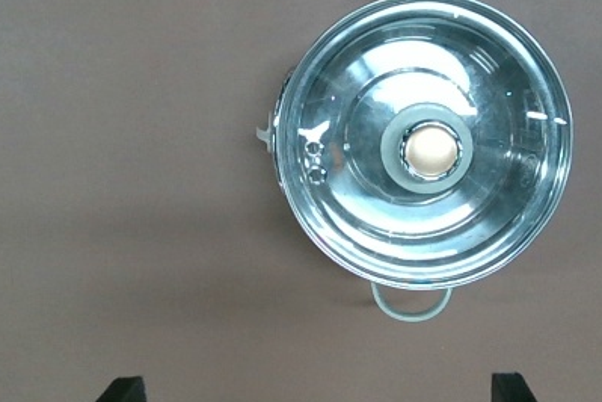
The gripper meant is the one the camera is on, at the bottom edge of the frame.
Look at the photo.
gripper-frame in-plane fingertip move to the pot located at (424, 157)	right 2.4 inches / up 1.5 inches
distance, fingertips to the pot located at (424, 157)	11.1 inches
